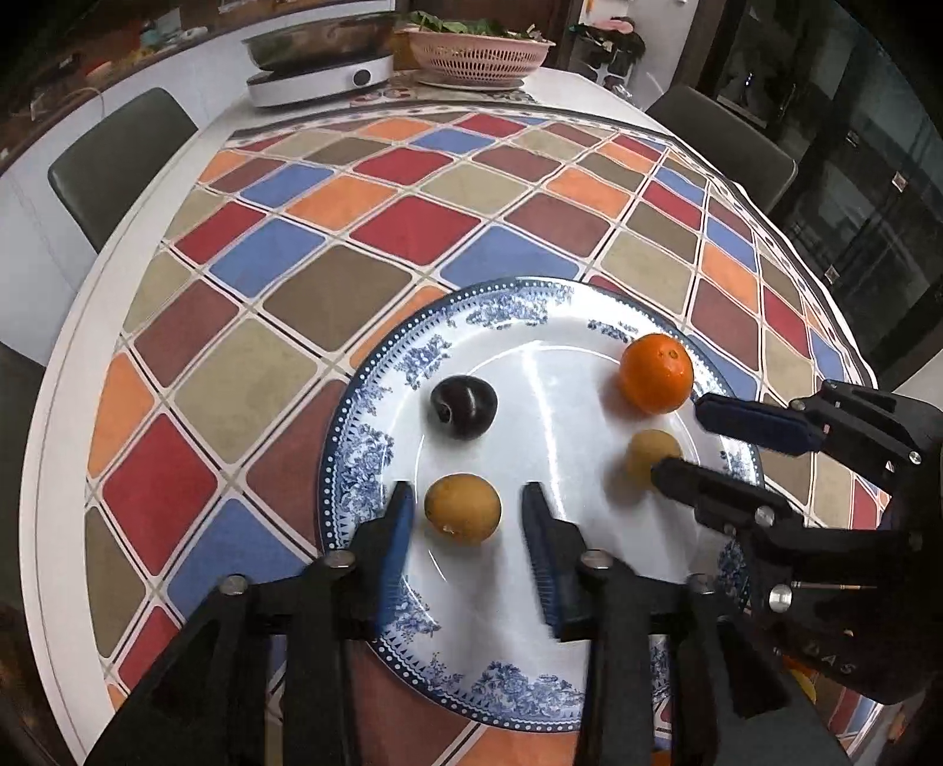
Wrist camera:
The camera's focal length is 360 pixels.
In a y-up frame laid over the photo, is the y component of the offset vector from the orange at (658, 372) toward the round brown fruit at (463, 508) positive or negative?
negative
To push the round brown fruit at (463, 508) away from the orange at (658, 372), should I put my hand on the right or left side of the round brown fruit at (463, 508), as seen from the camera?
right
Which is horizontally closer to the image's right edge, the orange at (658, 372) or the round brown fruit at (463, 508)?
the orange
